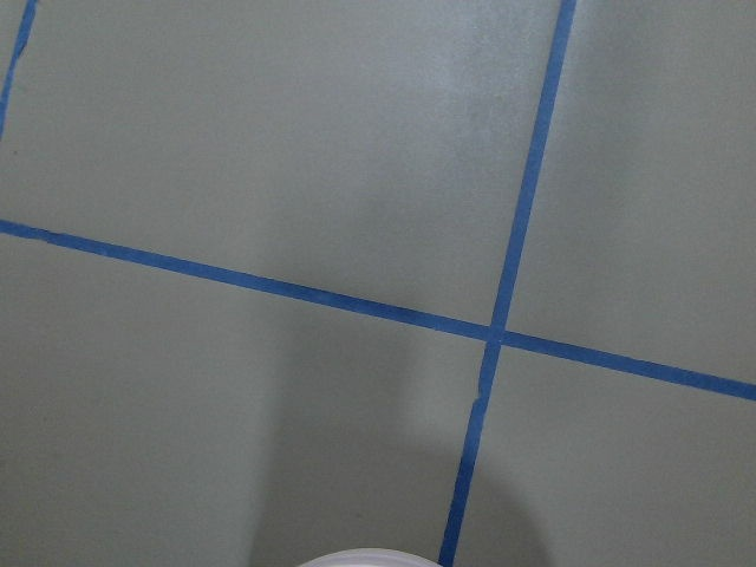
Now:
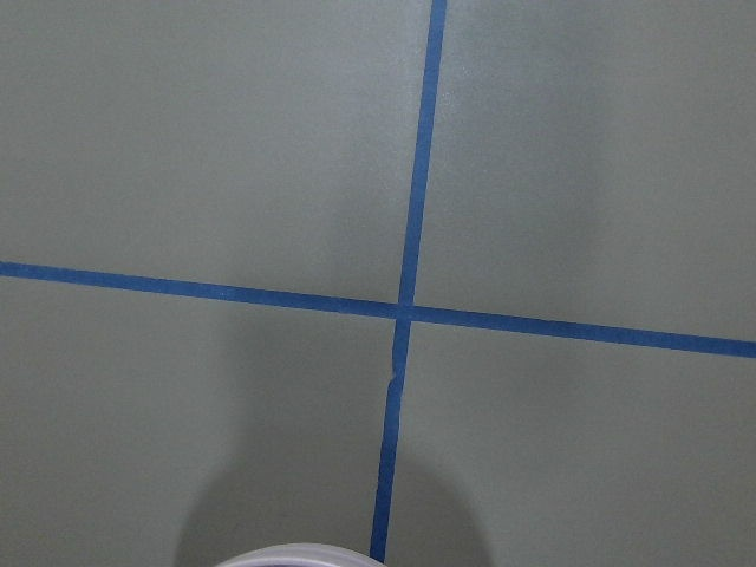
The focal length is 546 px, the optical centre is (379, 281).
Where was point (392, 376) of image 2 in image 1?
[477, 396]
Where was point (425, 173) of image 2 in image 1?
[530, 200]
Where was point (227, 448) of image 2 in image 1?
[310, 445]
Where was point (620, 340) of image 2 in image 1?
[707, 387]
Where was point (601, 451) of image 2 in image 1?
[675, 492]
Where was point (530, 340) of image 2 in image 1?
[617, 377]
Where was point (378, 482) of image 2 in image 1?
[453, 495]
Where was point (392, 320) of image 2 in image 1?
[483, 342]
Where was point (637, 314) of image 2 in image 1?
[726, 364]
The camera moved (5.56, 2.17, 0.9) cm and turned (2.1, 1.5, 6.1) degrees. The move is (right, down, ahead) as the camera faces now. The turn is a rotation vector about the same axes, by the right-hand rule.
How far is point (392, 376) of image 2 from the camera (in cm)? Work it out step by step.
Match in image 1: (477, 396)
Lens distortion: small
Corrected for the turn = (477, 396) rotated by (-2.1, -1.5, -6.1) degrees = (476, 406)
Shift in x = 476 − 392 = 84 px
Pixels from centre = 476 − 379 = 97 px
Depth = (focal length × move right − pixels from centre × move ahead) ÷ shift = (546 × 5.56 − 97 × 0.9) ÷ 84 = (3035.76 − 87.3) ÷ 84 = 2948.46 ÷ 84 = 35.1 cm
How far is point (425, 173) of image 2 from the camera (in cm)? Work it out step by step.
Match in image 1: (530, 200)
Lens distortion: small
Corrected for the turn = (530, 200) rotated by (-2.1, -1.5, -6.1) degrees = (506, 206)
Shift in x = 506 − 425 = 81 px
Pixels from centre = 506 − 379 = 127 px
Depth = (focal length × move right − pixels from centre × move ahead) ÷ shift = (546 × 5.56 − 127 × 0.9) ÷ 81 = (3035.76 − 114.3) ÷ 81 = 2921.46 ÷ 81 = 36.1 cm
